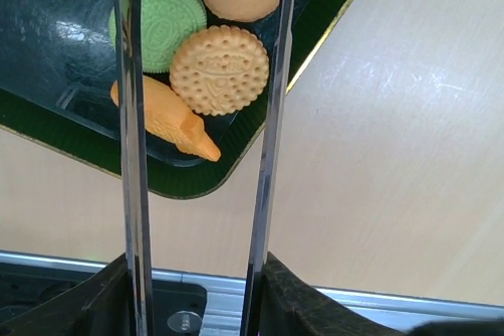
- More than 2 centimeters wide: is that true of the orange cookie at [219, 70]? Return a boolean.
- true
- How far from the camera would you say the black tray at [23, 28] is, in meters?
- approximately 0.192 meters
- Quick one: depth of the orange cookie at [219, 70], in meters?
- approximately 0.185 meters
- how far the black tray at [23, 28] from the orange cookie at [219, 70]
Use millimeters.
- approximately 100 millimeters
